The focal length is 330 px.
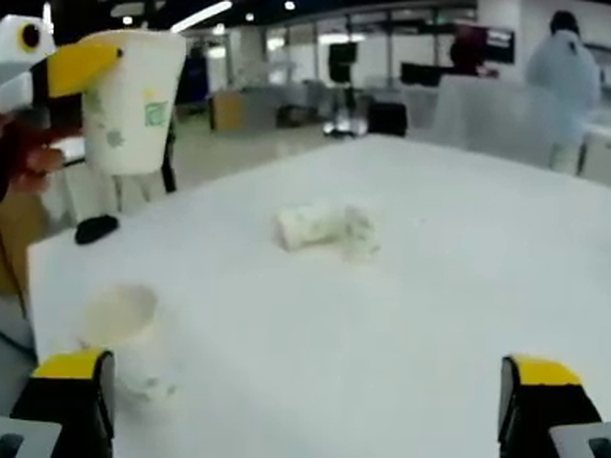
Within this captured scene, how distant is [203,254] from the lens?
1.582 feet

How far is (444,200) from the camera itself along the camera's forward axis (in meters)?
0.631

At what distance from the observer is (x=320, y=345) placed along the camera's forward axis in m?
0.313

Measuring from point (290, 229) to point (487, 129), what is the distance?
878mm

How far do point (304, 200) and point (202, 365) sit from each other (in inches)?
16.79

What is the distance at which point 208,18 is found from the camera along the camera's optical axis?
5.020 meters

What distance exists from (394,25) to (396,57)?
0.568 m

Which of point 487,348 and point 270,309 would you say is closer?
point 487,348

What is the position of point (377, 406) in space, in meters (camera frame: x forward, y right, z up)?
(0.242, 0.059, -0.147)

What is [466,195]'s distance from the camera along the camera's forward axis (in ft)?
2.138

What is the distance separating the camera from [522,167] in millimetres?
849

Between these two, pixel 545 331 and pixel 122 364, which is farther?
pixel 545 331

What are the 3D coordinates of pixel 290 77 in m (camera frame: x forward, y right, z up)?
(5.384, -0.257, 2.628)

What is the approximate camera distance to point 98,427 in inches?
2.50

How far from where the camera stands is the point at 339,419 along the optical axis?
0.235 metres

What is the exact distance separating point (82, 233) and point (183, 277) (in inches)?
10.81

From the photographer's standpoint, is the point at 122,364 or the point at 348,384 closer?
the point at 122,364

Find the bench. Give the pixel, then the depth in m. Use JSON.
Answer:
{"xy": [413, 301], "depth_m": 0.364}
